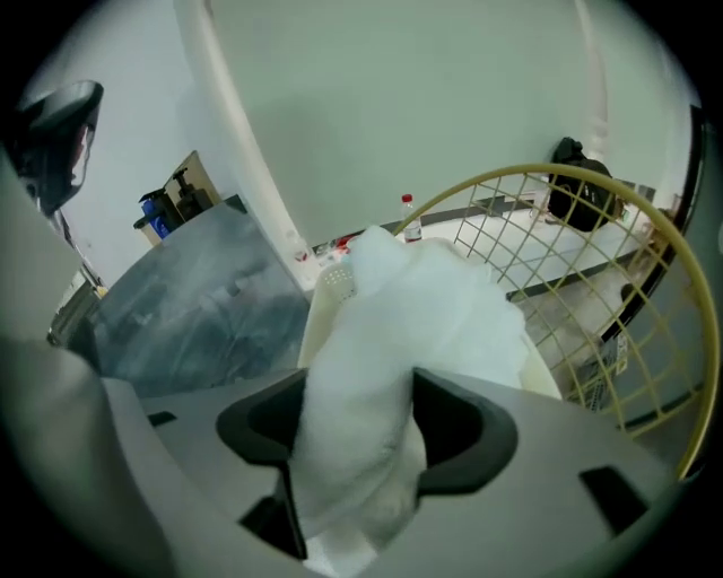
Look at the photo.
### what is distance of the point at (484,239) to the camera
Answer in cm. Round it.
Around 60 cm.

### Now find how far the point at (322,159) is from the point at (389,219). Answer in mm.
Best guess: 340 mm.

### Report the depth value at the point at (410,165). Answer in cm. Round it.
I'd say 54 cm.

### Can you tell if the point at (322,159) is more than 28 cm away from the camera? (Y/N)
Y

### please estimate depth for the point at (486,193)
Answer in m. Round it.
Maybe 0.60 m.

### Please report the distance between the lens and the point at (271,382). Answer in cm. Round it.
Close to 6 cm.

